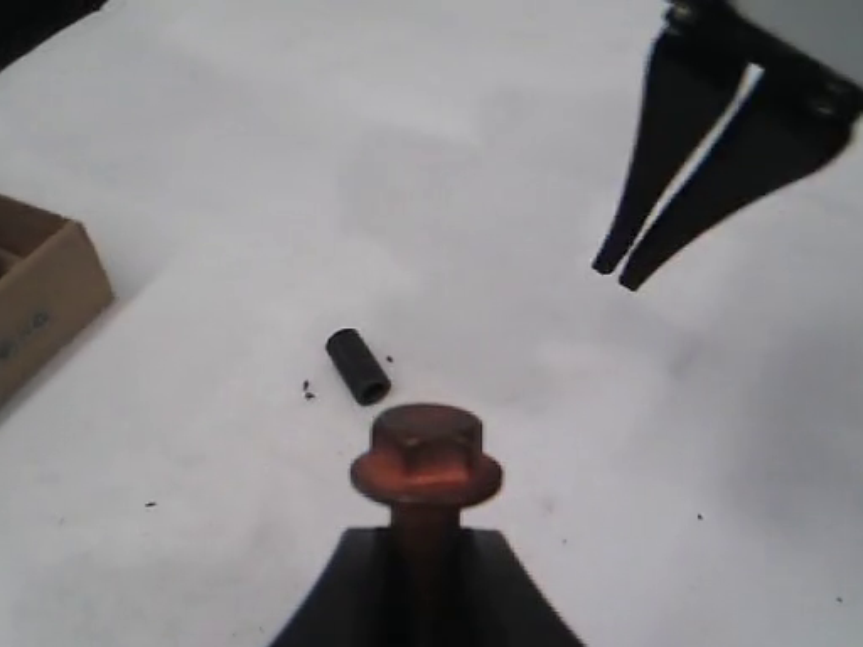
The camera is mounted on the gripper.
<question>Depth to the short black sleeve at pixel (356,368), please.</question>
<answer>Roughly 35.8 cm</answer>
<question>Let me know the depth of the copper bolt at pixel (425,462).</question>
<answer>Roughly 10.1 cm</answer>
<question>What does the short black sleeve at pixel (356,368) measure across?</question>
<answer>Roughly 1.8 cm</answer>
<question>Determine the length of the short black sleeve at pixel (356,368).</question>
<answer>Roughly 3.5 cm</answer>
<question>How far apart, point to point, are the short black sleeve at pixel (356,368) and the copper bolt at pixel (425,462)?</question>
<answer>Roughly 25.9 cm</answer>
